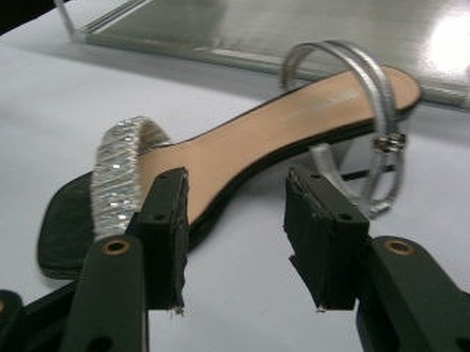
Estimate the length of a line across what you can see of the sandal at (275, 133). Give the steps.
Real size: about 24.2 cm
Edge pixels: (40, 234), (409, 76)
Size in pixels = sqrt((409 - 40)^2 + (234 - 76)^2) = 401 px
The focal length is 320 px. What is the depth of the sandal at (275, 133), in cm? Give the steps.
Distance = focal length * real size / size in pixels = 320 * 24.2 / 401 = 19.3 cm
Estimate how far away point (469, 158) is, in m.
0.206
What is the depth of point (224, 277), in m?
0.179
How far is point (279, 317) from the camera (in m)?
0.160
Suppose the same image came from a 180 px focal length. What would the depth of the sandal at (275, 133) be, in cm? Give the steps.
Distance = focal length * real size / size in pixels = 180 * 24.2 / 401 = 10.9 cm
